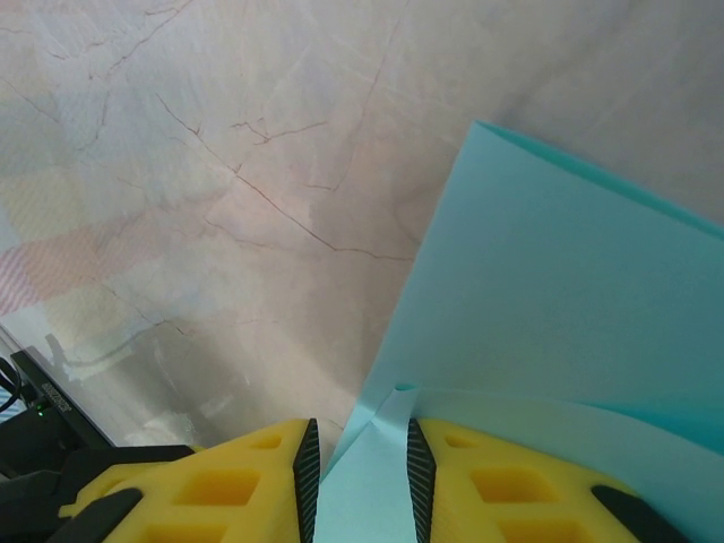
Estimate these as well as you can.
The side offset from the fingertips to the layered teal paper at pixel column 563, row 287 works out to 27 mm to the right.
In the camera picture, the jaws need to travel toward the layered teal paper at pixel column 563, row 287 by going up.
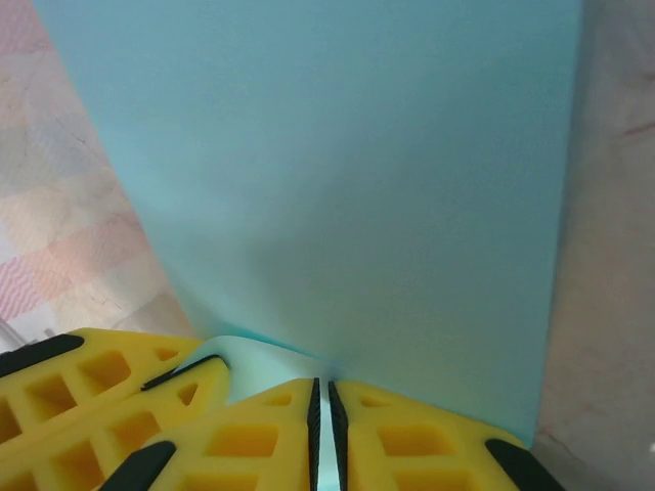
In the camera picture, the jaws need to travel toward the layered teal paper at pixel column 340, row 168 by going up.
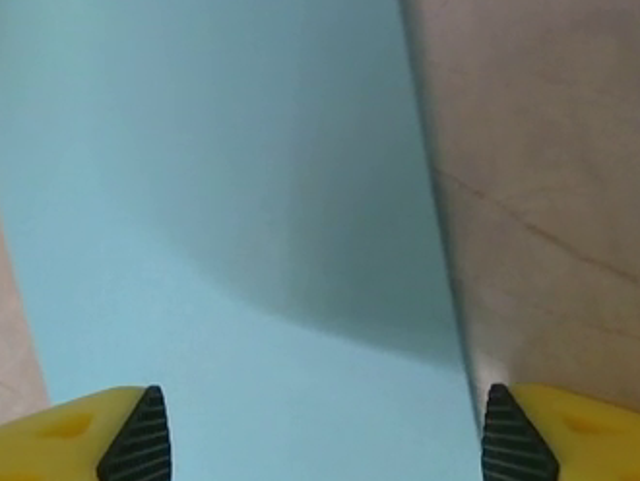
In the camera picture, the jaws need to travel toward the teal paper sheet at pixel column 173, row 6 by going up.
